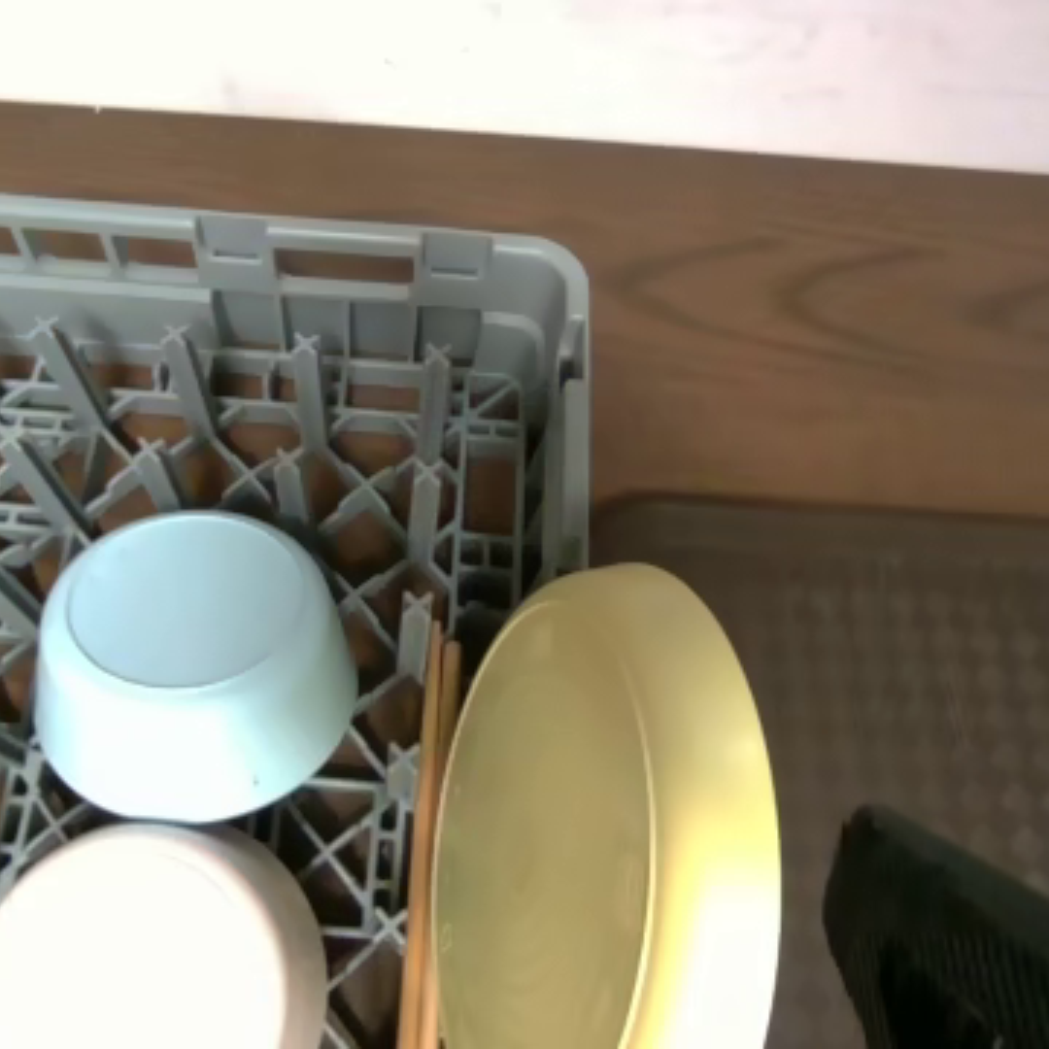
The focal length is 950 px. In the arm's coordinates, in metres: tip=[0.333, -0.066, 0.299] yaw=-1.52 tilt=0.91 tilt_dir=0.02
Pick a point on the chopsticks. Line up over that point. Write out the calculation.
Chopsticks: at (429, 849)
Where the gripper would land: (358, 948)
Gap right in the image ≈ 0.027 m
Gap up in the image ≈ 0.036 m
Image right, in the arm's axes = (cos(yaw), sin(yaw)) = (cos(-1.52), sin(-1.52)) = (0.051, -0.999)
Image up, in the arm's axes = (-sin(yaw), cos(yaw)) = (0.999, 0.051)
Move = gap right × image right + gap up × image up = 0.027 × (0.051, -0.999) + 0.036 × (0.999, 0.051) = (0.037, -0.025) m
Goal = tip + move = (0.333, -0.066) + (0.037, -0.025) = (0.370, -0.091) m
Distance to move = √(0.037² + (-0.025)²) = 0.045 m
Lined up already (within 0.02 m)? 0.045 ≥ 0.02, so no
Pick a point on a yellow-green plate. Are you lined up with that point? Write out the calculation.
Yellow-green plate: at (604, 802)
Where the gripper would land: (358, 948)
Gap right in the image ≈ 0.062 m
Gap up in the image ≈ 0.031 m
Image right, in the arm's axes = (cos(yaw), sin(yaw)) = (cos(-1.52), sin(-1.52)) = (0.051, -0.999)
Image up, in the arm's axes = (-sin(yaw), cos(yaw)) = (0.999, 0.051)
Move = gap right × image right + gap up × image up = 0.062 × (0.051, -0.999) + 0.031 × (0.999, 0.051) = (0.034, -0.060) m
Goal = tip + move = (0.333, -0.066) + (0.034, -0.060) = (0.367, -0.126) m
Distance to move = √(0.034² + (-0.060)²) = 0.069 m
Lined up (within 0.02 m)? 0.069 ≥ 0.02, so no
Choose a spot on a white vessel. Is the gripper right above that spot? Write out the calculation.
White vessel: at (155, 939)
Where the gripper would land: (358, 948)
Gap right in the image ≈ -0.062 m
Gap up in the image ≈ -0.001 m
Image right, in the arm's axes = (cos(yaw), sin(yaw)) = (cos(-1.52), sin(-1.52)) = (0.051, -0.999)
Image up, in the arm's axes = (-sin(yaw), cos(yaw)) = (0.999, 0.051)
Move = gap right × image right + gap up × image up = -0.062 × (0.051, -0.999) + (-0.001) × (0.999, 0.051) = (-0.004, 0.062) m
Goal = tip + move = (0.333, -0.066) + (-0.004, 0.062) = (0.329, -0.004) m
Distance to move = √((-0.004)² + 0.062²) = 0.062 m
Lined up (within 0.02 m)? 0.062 ≥ 0.02, so no
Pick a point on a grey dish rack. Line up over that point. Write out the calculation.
Grey dish rack: at (330, 292)
Where the gripper would land: (358, 948)
Gap right in the image ≈ -0.018 m
Gap up in the image ≈ 0.270 m
Image right, in the arm's axes = (cos(yaw), sin(yaw)) = (cos(-1.52), sin(-1.52)) = (0.051, -0.999)
Image up, in the arm's axes = (-sin(yaw), cos(yaw)) = (0.999, 0.051)
Move = gap right × image right + gap up × image up = -0.018 × (0.051, -0.999) + 0.270 × (0.999, 0.051) = (0.269, 0.032) m
Goal = tip + move = (0.333, -0.066) + (0.269, 0.032) = (0.602, -0.034) m
Distance to move = √(0.269² + 0.032²) = 0.271 m
Lined up already (within 0.02 m)? 0.271 ≥ 0.02, so no
